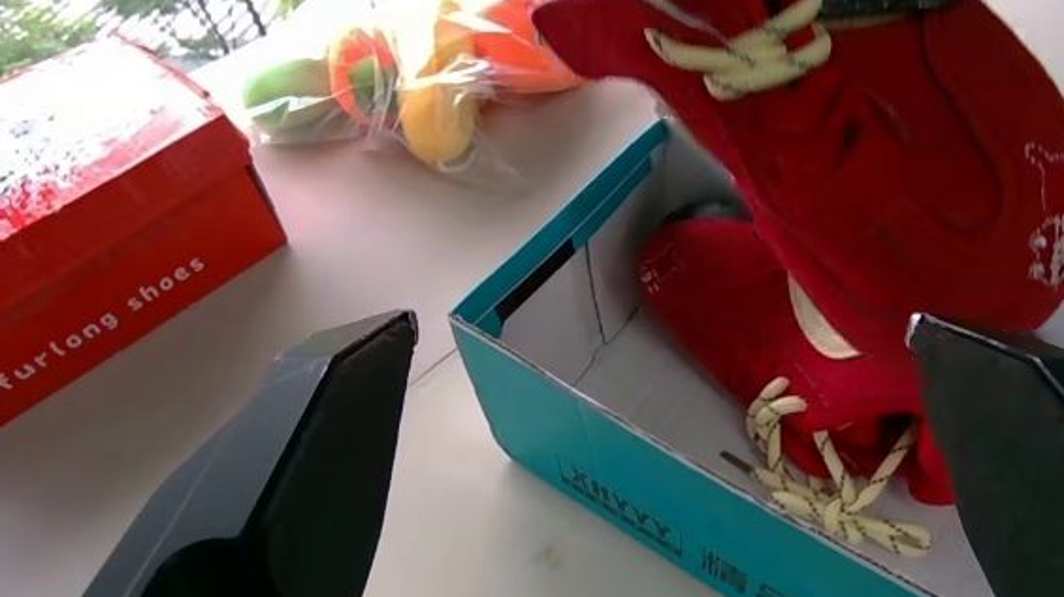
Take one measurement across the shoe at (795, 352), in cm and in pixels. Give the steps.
Physical span ≈ 11.5 cm
Edge pixels: (695, 219), (888, 477)
Span in pixels = √((888 − 695)² + (477 − 219)²) = 322 px
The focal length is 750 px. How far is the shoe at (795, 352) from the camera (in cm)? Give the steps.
Depth = focal length × physical span / span in pixels = 750 × 11.5 / 322 = 26.8 cm
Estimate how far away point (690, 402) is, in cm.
30.9
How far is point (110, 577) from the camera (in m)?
0.057
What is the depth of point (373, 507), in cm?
8.4
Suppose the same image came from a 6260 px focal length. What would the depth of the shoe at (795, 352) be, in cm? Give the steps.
Depth = focal length × physical span / span in pixels = 6260 × 11.5 / 322 = 223.6 cm
